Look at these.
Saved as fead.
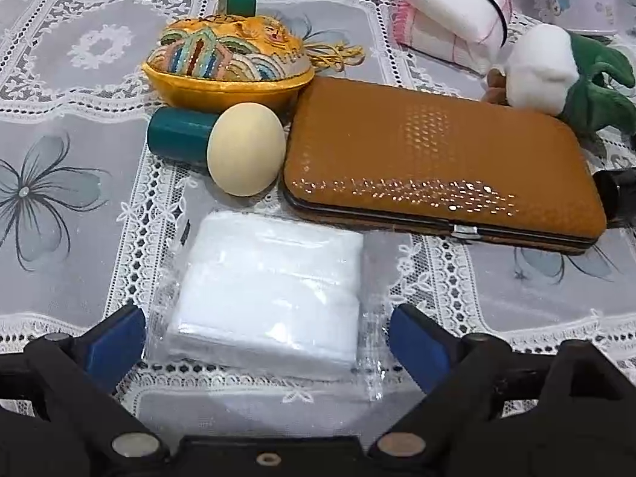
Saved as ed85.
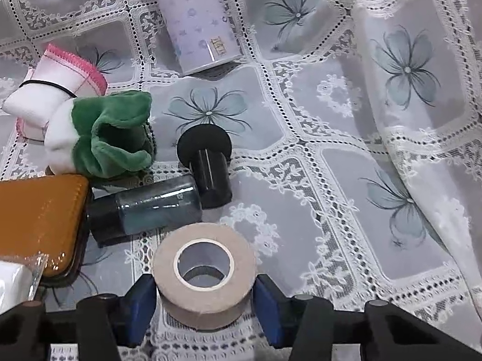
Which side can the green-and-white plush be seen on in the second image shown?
Left

